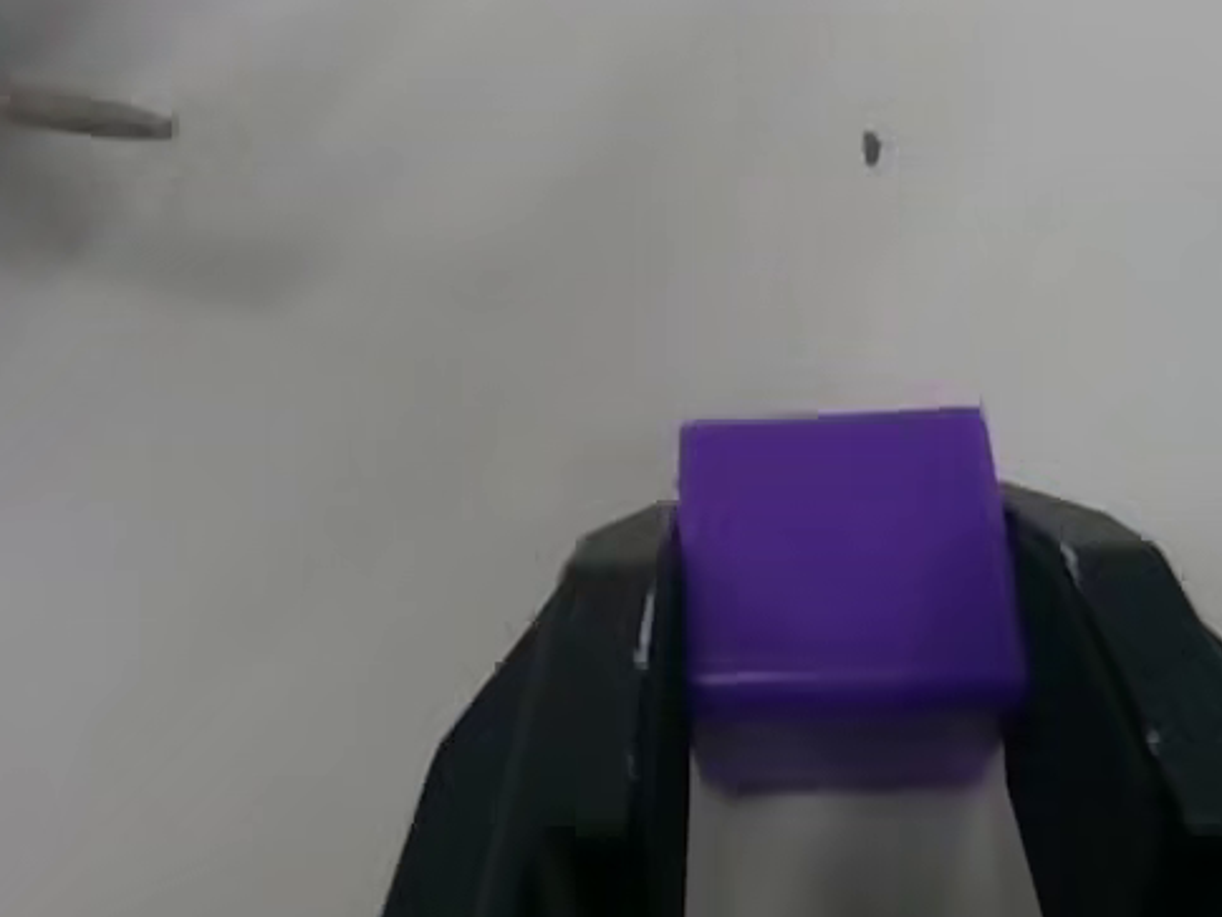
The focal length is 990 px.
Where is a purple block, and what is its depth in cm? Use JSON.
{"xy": [839, 549], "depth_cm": 8.3}
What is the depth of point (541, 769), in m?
0.062
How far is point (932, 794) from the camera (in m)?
0.096
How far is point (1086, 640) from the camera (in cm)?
6.7
